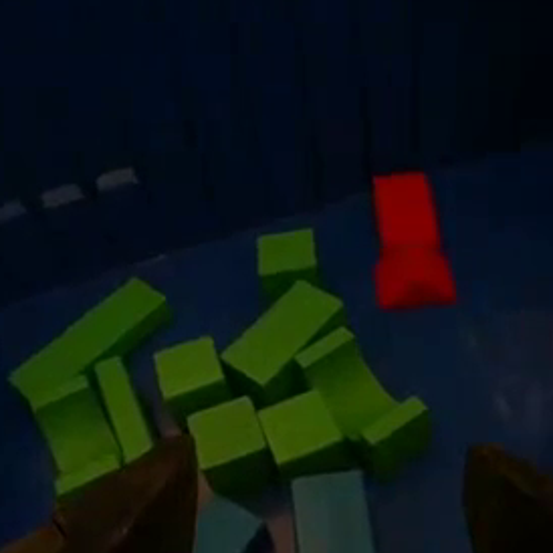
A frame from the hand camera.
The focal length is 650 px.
### Say whether the red block at pixel (412,271) appears up or down from the small blue block at pixel (229,525) in the image.
a: down
b: up
b

### Does the red block at pixel (412,271) have to move left or right to be centred horizontally in the picture?
a: right
b: left
b

### If the robot picked up the red block at pixel (412,271), would it need to carry it left or right to reach the small blue block at pixel (229,525)?
a: right
b: left
b

### Does the red block at pixel (412,271) span less than 0.08 m in width?
a: No
b: Yes
b

